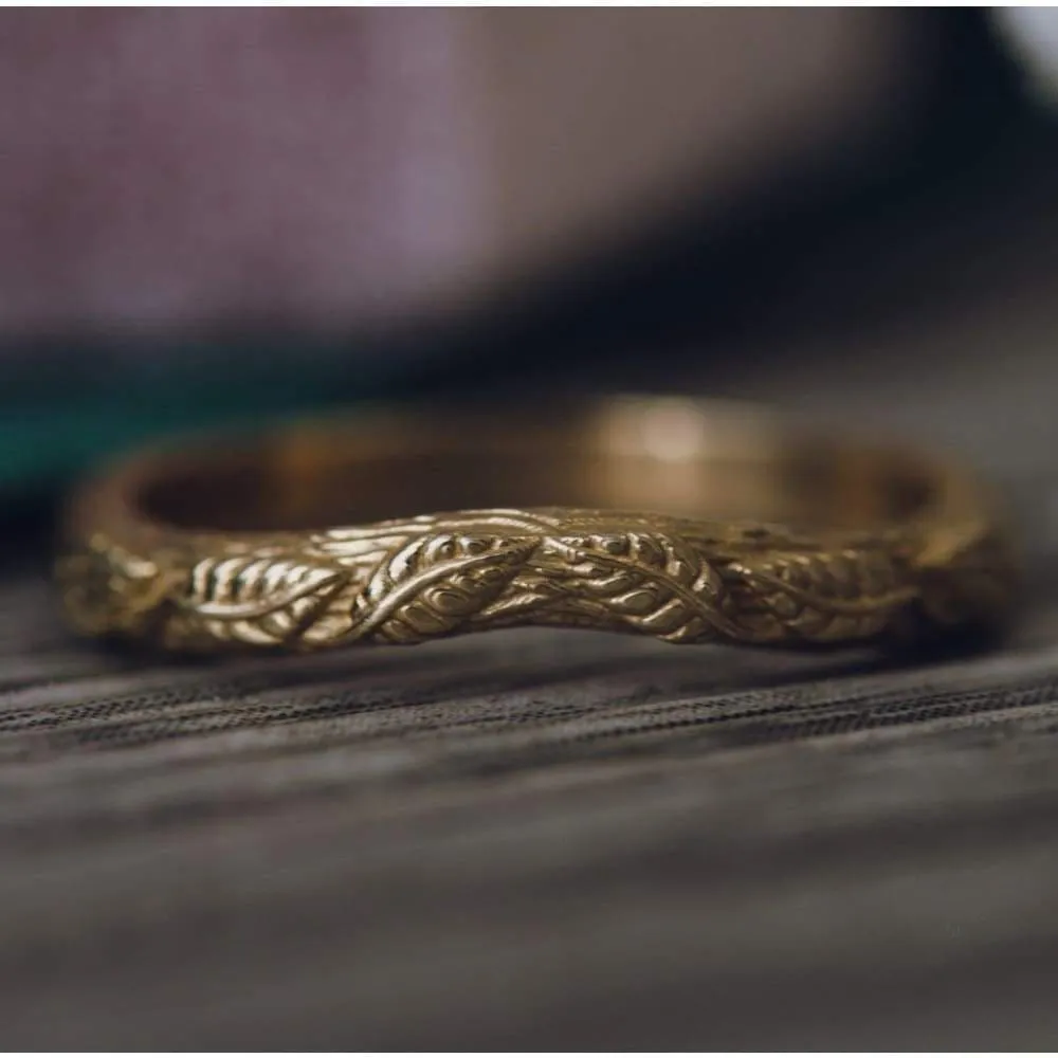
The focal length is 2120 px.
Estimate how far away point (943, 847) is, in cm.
3.9
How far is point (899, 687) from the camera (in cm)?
4.4
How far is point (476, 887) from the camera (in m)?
0.038
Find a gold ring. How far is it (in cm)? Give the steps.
Location: (531, 531)
Edges: (65, 531), (998, 531)
Apparent size = 998 - 65 = 933 px
Physical size ≈ 2.0 cm
Distance = focal length · physical size / apparent size = 2120 · 2.0 / 933 = 4.5 cm
